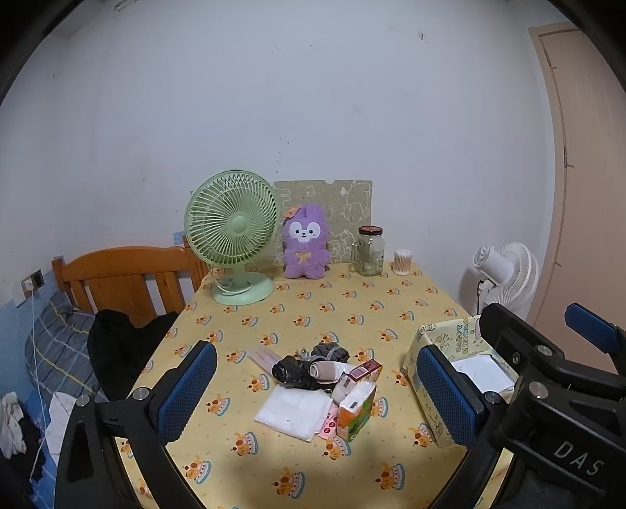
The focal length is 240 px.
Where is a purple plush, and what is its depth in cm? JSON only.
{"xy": [305, 232], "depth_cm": 69.0}
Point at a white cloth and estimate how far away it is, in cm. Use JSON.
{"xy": [296, 412], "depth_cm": 27.2}
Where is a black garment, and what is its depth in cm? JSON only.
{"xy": [120, 349], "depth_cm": 60.6}
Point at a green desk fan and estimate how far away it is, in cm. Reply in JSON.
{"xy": [231, 214], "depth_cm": 46.0}
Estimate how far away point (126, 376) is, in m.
0.570
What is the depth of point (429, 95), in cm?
60.0
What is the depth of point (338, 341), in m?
0.449
